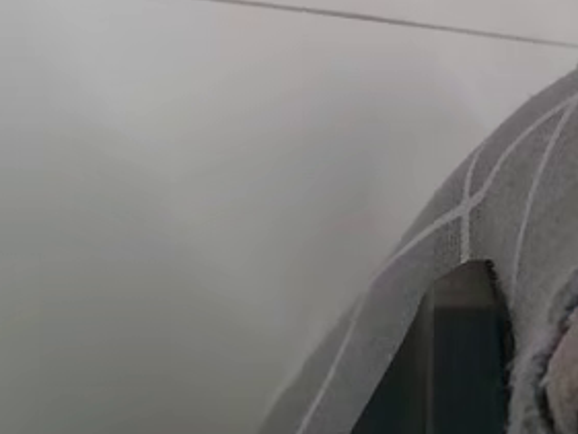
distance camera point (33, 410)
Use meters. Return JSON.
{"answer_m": 0.148}
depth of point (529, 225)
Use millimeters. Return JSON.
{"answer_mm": 79}
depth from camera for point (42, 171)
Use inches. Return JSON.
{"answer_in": 7.4}
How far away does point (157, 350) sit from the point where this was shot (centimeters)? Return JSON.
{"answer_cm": 16.3}
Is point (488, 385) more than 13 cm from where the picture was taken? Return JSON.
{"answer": false}
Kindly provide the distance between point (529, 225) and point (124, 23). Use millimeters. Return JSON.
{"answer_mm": 180}
